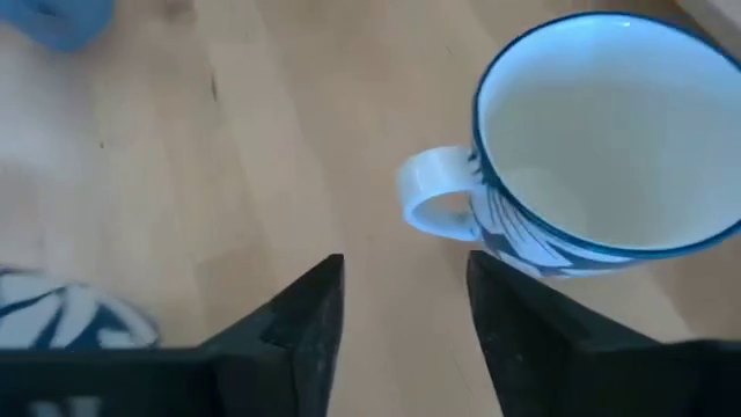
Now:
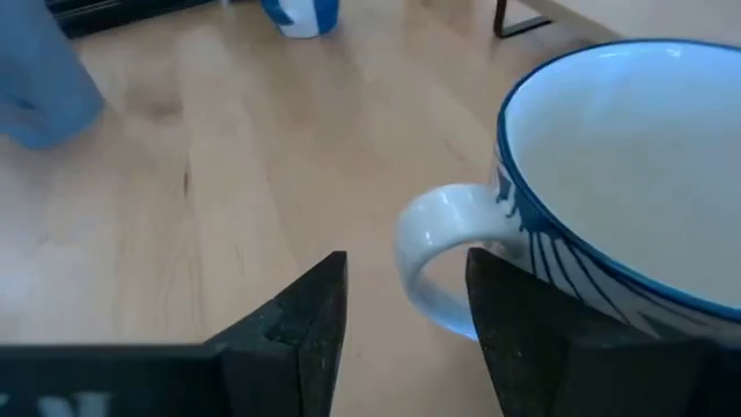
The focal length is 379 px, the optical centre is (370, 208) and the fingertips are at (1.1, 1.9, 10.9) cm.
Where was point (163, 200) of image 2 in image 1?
[196, 107]
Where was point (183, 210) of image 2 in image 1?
[216, 115]
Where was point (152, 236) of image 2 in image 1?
[194, 141]
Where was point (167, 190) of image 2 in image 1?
[197, 97]
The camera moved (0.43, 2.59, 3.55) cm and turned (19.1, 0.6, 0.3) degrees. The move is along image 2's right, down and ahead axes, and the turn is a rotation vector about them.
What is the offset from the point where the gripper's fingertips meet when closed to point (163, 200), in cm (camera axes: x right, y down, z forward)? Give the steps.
Same point in image 1: (196, 107)
Lens distortion: small
With the camera's turn undone = (196, 107) rotated by (-19.1, -0.6, -0.3) degrees = (196, 236)
Disparity in y = 236 - 200 = 36 px
Pixels from centre = 236 - 208 = 28 px
Depth = (focal length * move down - pixels from centre * move ahead) / disparity = (379 * 2.59 - 28 * 3.55) / 36 = (981.61 - 99.4) / 36 = 882.21 / 36 = 24.5 cm
Right of the camera = (x - centre x) * depth / focal length = (163 - 370) * 24.5 / 379 = -13.4 cm
Down from the camera = (y - centre y) * depth / focal length = (200 - 208) * 24.5 / 379 = -0.5 cm
Offset = (right, down, depth) - fingertips = (-13.4, -0.5, 24.5) - (1.1, 1.9, 10.9) = (-14.5, -2.4, 13.6) cm
Between the fingers? no
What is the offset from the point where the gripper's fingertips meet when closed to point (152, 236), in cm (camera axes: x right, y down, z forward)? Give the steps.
Same point in image 1: (194, 141)
Lens distortion: small
With the camera's turn undone = (194, 141) rotated by (-19.1, -0.6, -0.3) degrees = (190, 269)
Disparity in x = 190 - 152 = 38 px
Pixels from centre = 190 - 370 = -180 px
Depth = (focal length * move right - pixels from centre * move ahead) / disparity = (379 * 0.43 - (-180) * 3.55) / 38 = (162.97 - (-639)) / 38 = 801.97 / 38 = 21.1 cm
Right of the camera: about -12.3 cm
Down from the camera: about 1.6 cm
Offset = (right, down, depth) - fingertips = (-12.3, 1.6, 21.1) - (1.1, 1.9, 10.9) = (-13.4, -0.3, 10.2) cm
Between the fingers? no
